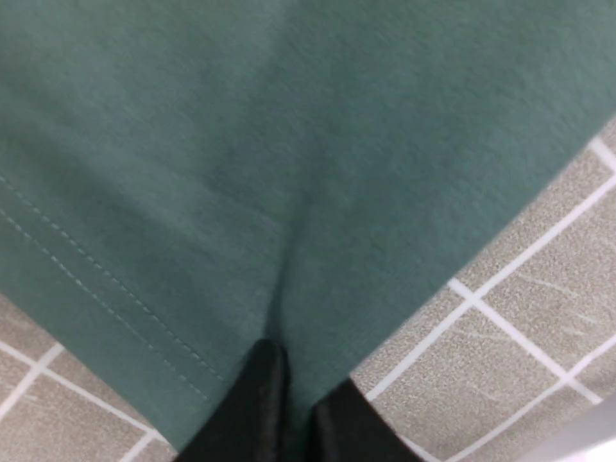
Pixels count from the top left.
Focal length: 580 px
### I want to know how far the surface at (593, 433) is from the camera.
21.0 cm

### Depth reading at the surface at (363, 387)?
18.8 cm

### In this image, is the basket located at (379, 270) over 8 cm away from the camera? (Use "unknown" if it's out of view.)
unknown

